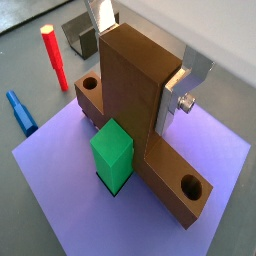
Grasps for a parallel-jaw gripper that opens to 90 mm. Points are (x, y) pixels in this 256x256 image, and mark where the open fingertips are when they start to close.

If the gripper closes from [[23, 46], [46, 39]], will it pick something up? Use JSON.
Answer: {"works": false, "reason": "misses"}

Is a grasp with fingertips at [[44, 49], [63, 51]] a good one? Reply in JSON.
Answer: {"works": true}

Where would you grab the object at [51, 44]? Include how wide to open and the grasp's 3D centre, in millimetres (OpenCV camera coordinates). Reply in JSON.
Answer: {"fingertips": [[41, 55], [65, 47]], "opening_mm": 42, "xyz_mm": [-129, -106, 281]}

